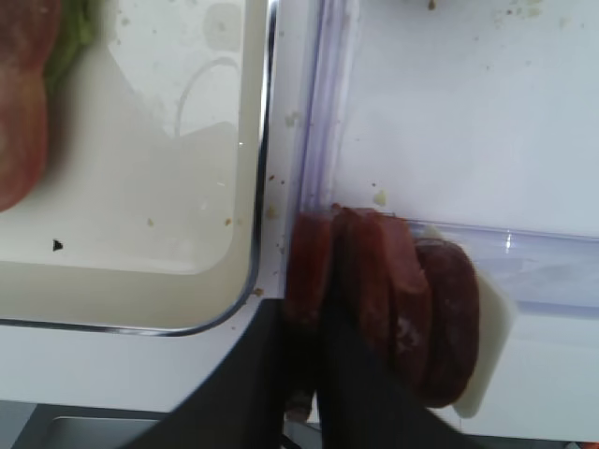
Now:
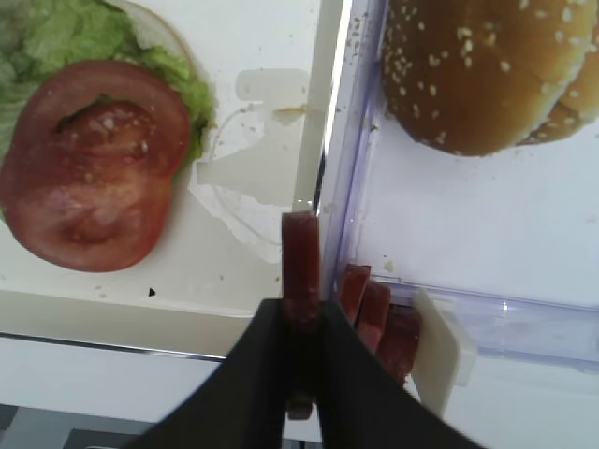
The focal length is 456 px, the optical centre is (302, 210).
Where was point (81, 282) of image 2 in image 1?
out of view
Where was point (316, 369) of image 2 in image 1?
on the gripper
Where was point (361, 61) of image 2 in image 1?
out of view
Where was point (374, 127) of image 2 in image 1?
out of view
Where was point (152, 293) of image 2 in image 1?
[57, 246]
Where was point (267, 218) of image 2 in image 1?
[205, 136]
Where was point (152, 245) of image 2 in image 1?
[33, 177]
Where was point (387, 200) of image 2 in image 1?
[374, 104]
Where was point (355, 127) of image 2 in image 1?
out of view
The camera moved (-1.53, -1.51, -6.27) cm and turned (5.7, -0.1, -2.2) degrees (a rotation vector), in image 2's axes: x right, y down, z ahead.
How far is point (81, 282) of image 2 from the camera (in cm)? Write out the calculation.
In image 1: out of view, so can't triangulate
Estimated depth ≈ 22.9 cm
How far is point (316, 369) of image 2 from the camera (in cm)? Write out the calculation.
In image 1: it moves with the camera, so can't triangulate
Estimated depth ≈ 8.3 cm
